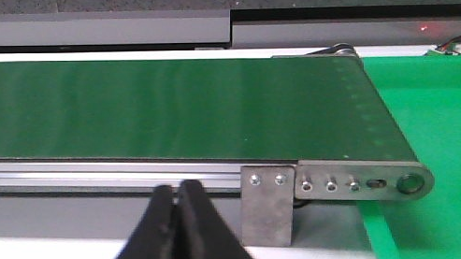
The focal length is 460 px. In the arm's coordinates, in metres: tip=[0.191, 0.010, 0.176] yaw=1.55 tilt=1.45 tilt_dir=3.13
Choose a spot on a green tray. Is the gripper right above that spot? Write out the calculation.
Green tray: pixel (429, 253)
Spot straight below the gripper: below the image
Gap right in the image: about 0.156 m
Gap up in the image: about 0.132 m
Image right, in the arm's axes = (cos(yaw), sin(yaw)) = (cos(1.55), sin(1.55)) = (0.021, 1.000)
Image up, in the arm's axes = (-sin(yaw), cos(yaw)) = (-1.000, 0.021)
Move = gap right * image right + gap up * image up = 0.156 * (0.021, 1.000) + 0.132 * (-1.000, 0.021) = (-0.129, 0.159) m
New position = tip + move = (0.191, 0.010) + (-0.129, 0.159) = (0.062, 0.169) m
Length of the move = sqrt((-0.129)^2 + 0.159^2) = 0.205 m
Lined up (within 0.02 m)? 0.205 >= 0.02, so no
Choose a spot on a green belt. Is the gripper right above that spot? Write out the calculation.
Green belt: pixel (122, 107)
Spot straight below the gripper: below the image
Gap right in the image: about -0.049 m
Gap up in the image: about 0.222 m
Image right, in the arm's axes = (cos(yaw), sin(yaw)) = (cos(1.55), sin(1.55)) = (0.021, 1.000)
Image up, in the arm's axes = (-sin(yaw), cos(yaw)) = (-1.000, 0.021)
Move = gap right * image right + gap up * image up = -0.049 * (0.021, 1.000) + 0.222 * (-1.000, 0.021) = (-0.223, -0.044) m
New position = tip + move = (0.191, 0.010) + (-0.223, -0.044) = (-0.032, -0.034) m
Length of the move = sqrt((-0.223)^2 + (-0.044)^2) = 0.227 m
Lined up (within 0.02 m)? 0.227 >= 0.02, so no
